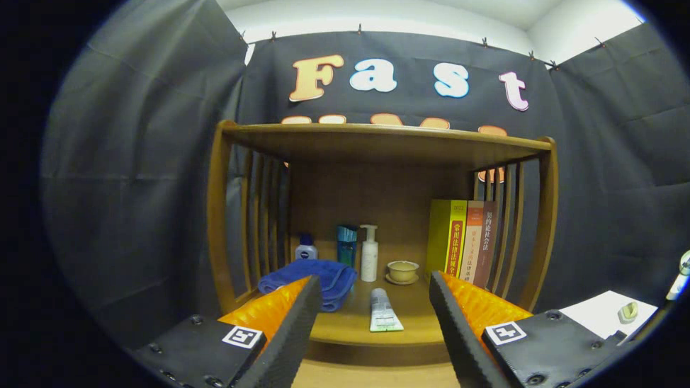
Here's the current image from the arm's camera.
The actual distance between the white pump bottle at 369,252 and the small blue-capped bottle at 305,248 is close to 18.5 cm.
Relative to the camera, the saucer at 402,282 sits at a depth of 60.2 cm.
The real-world distance between the folded blue towel at 334,279 and the spot at pixel 331,188 is approximately 31.3 cm.
